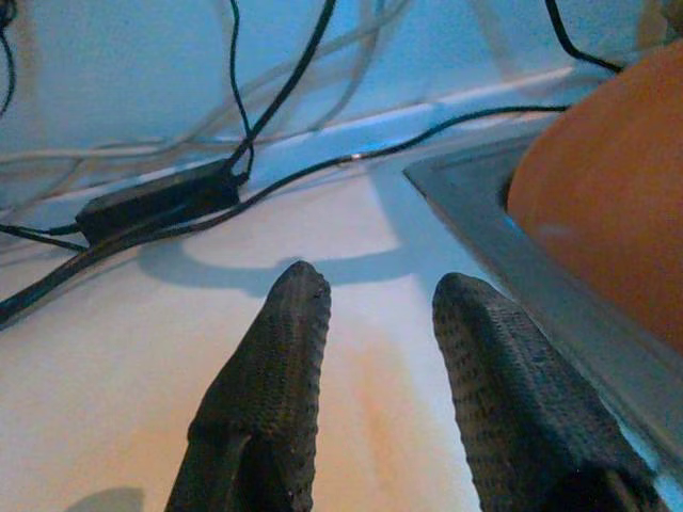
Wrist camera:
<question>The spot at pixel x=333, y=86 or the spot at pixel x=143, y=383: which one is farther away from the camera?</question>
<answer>the spot at pixel x=333, y=86</answer>
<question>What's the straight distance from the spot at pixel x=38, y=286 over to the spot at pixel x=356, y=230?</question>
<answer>22.3 cm</answer>
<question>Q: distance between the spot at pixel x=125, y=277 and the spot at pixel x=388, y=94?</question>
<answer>28.1 cm</answer>
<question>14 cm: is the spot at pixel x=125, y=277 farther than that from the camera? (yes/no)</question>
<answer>yes</answer>
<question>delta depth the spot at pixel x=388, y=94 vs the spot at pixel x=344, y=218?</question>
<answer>9.4 cm</answer>
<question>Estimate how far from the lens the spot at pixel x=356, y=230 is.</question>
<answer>29.2 cm</answer>
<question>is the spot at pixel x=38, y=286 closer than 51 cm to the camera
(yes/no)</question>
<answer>yes</answer>
